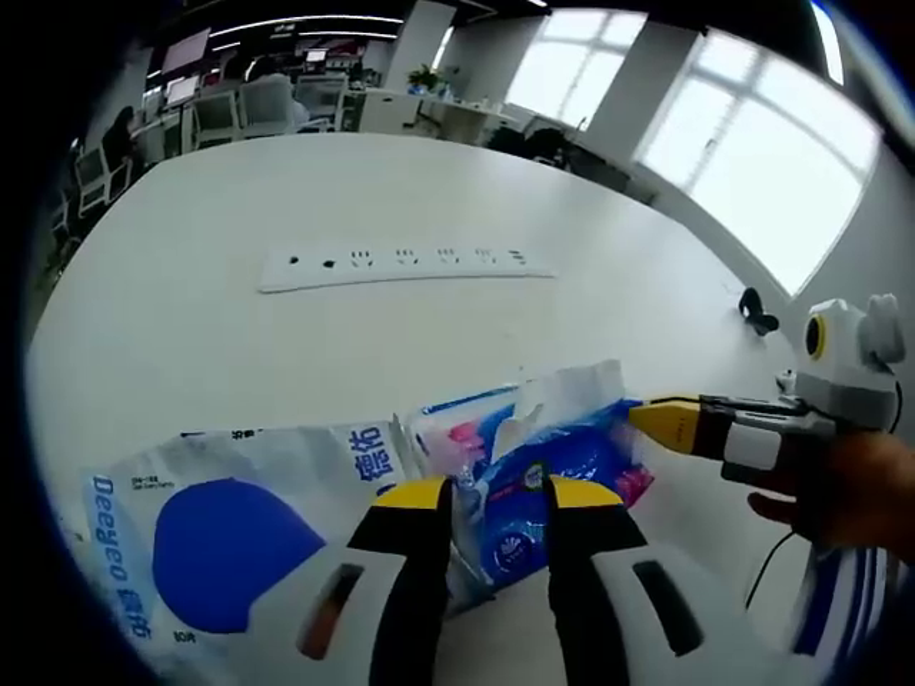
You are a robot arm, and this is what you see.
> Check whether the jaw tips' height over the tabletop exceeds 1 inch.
Yep.
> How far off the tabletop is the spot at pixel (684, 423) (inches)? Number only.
2.8
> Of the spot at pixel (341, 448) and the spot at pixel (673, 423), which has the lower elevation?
spot at pixel (341, 448)
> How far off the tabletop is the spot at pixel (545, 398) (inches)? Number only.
1.6
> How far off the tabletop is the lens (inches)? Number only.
6.2
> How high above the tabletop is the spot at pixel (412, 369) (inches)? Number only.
0.0
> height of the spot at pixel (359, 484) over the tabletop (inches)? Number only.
0.7
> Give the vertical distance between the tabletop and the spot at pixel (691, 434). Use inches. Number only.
2.8
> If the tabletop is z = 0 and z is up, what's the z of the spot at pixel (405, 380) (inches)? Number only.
0.0
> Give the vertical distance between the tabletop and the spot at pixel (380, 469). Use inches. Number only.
0.8
